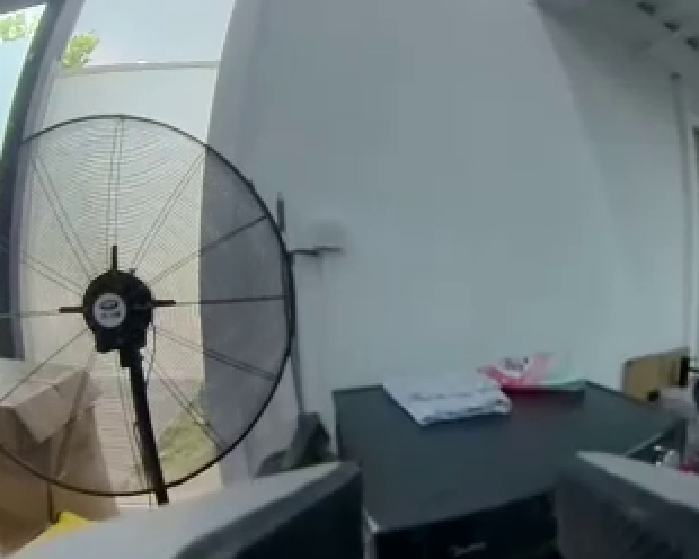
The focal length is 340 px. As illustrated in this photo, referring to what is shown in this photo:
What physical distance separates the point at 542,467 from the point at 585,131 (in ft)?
5.073

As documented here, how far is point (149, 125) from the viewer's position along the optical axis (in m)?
0.762

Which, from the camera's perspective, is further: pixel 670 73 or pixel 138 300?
pixel 670 73

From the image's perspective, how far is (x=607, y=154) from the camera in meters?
1.301

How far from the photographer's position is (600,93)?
129.2 centimetres

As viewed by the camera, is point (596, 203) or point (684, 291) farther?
point (684, 291)

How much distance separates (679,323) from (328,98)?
7.462 feet

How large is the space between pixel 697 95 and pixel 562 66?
1484mm

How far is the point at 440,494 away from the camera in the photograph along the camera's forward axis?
39.7 cm

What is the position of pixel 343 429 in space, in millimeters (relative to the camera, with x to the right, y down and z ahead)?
(-20, 292, 645)

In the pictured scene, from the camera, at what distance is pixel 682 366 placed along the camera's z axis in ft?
4.443

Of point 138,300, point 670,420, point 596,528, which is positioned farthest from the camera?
point 138,300

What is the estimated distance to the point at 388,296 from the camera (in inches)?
44.76

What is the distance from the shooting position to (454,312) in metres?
1.176

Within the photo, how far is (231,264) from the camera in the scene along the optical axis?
0.952 meters

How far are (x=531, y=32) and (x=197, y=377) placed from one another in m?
1.867

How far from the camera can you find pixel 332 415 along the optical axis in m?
1.113

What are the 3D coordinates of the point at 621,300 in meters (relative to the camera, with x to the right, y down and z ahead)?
(1.325, 0.102, 1.330)

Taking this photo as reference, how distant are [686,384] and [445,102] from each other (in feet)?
6.788

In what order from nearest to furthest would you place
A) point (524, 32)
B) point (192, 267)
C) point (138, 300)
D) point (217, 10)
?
point (138, 300), point (192, 267), point (524, 32), point (217, 10)

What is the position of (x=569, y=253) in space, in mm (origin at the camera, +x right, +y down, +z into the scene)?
(936, -121, 1262)

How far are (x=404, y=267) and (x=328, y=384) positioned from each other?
1.529ft

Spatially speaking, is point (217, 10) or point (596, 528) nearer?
point (596, 528)
